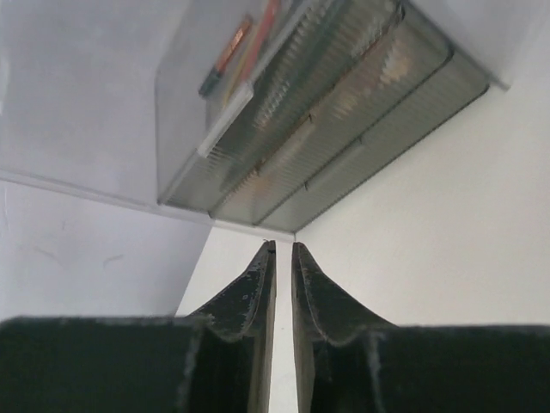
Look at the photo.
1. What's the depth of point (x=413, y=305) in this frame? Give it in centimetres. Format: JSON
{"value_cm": 27}
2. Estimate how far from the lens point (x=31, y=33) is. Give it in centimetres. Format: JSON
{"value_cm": 47}
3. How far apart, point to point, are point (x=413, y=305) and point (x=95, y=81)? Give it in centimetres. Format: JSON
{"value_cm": 49}
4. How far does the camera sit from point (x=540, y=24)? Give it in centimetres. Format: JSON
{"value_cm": 24}
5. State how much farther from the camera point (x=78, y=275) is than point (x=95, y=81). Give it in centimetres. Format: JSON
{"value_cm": 11}
